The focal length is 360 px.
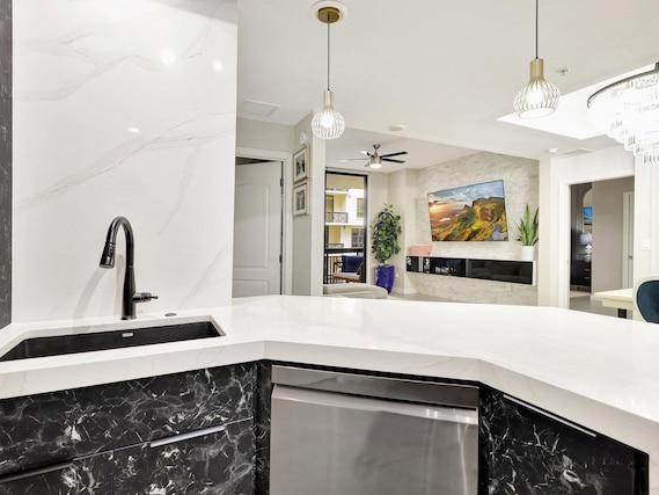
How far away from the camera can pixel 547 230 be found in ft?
18.2

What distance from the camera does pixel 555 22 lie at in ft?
7.67

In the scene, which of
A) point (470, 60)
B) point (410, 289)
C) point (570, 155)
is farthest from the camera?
point (410, 289)

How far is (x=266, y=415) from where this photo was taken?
1083 millimetres

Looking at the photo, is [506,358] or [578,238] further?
[578,238]

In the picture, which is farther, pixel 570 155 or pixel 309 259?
pixel 570 155

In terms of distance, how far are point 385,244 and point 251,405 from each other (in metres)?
7.19

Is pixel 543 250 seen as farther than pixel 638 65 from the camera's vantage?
Yes

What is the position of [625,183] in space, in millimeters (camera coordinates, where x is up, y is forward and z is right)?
(1231, 6913, 5729)

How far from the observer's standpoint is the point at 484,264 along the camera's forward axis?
6.56 m

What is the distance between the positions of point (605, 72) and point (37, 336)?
4.17 m

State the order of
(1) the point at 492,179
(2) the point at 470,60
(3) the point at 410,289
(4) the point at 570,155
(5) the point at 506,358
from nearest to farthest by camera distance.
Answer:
(5) the point at 506,358 < (2) the point at 470,60 < (4) the point at 570,155 < (1) the point at 492,179 < (3) the point at 410,289

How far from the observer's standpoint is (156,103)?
1606mm

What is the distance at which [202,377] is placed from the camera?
104 centimetres

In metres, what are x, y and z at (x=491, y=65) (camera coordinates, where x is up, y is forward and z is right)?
(1.47, 2.91, 1.31)

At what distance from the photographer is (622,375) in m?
0.81

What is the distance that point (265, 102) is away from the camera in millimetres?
3690

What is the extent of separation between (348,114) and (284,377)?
11.5 ft

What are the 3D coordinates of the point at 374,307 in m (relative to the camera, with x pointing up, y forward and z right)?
(-0.27, 1.64, 0.20)

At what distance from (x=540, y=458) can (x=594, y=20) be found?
274cm

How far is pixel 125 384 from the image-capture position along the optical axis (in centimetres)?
95

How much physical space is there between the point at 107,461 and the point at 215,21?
1817 mm

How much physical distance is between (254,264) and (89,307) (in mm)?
2794
